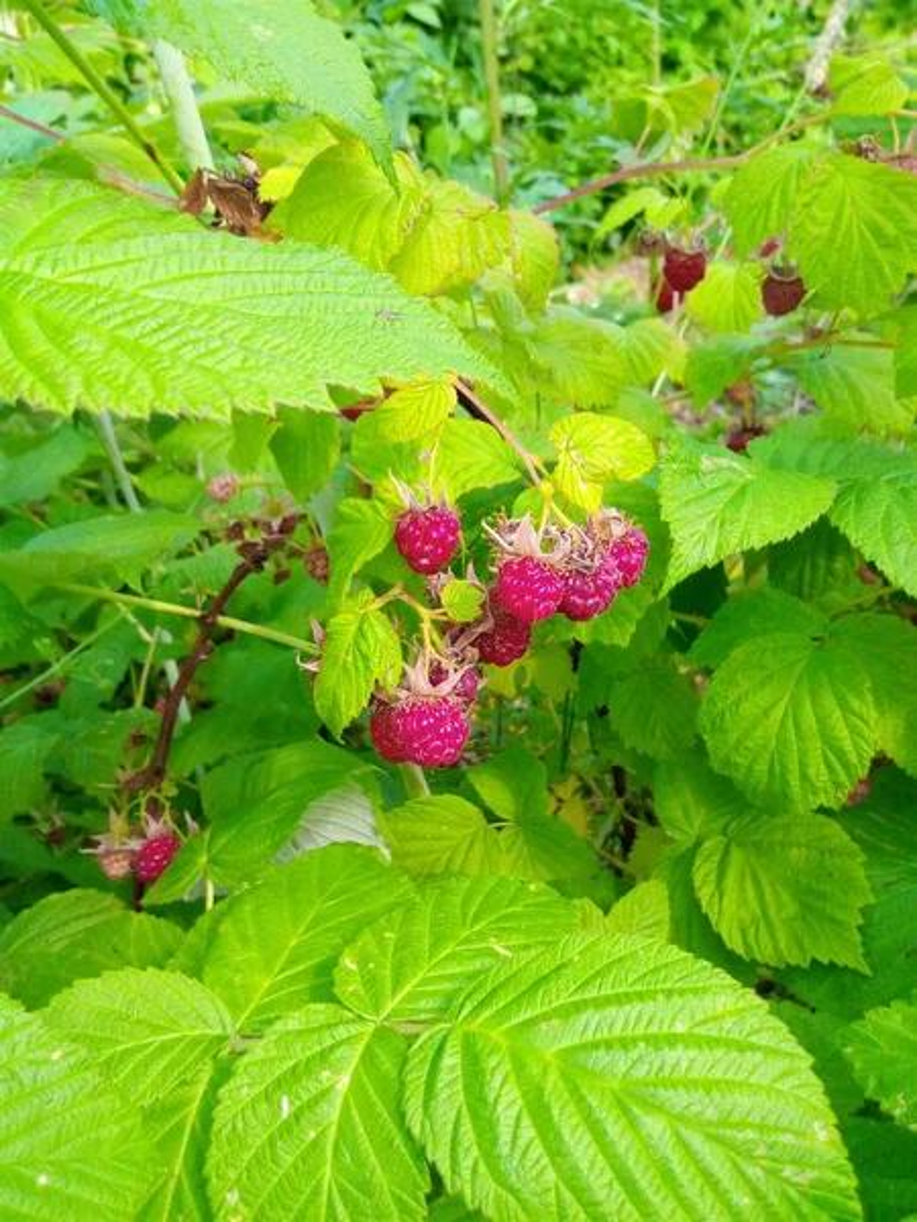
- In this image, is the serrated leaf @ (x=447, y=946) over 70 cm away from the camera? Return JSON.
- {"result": false}
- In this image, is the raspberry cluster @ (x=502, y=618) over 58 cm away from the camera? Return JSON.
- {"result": false}
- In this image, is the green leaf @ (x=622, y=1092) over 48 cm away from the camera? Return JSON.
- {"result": false}
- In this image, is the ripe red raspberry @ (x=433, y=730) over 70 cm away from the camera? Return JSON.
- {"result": false}
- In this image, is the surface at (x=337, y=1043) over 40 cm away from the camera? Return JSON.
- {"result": false}
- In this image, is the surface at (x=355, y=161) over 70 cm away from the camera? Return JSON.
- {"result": false}
